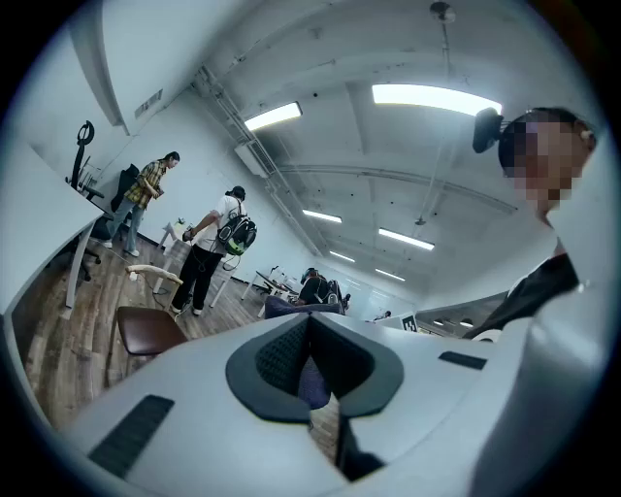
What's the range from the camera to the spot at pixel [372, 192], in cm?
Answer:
312.1 centimeters.
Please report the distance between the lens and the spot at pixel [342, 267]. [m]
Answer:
Depth: 5.917 meters.
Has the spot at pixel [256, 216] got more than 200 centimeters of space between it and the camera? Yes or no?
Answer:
yes
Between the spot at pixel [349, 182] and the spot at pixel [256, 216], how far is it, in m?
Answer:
My estimate is 2.757 meters.
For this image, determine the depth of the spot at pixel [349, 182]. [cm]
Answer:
It's roughly 319.9 centimeters from the lens.
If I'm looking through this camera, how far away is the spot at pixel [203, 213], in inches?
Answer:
About 116.9 inches.
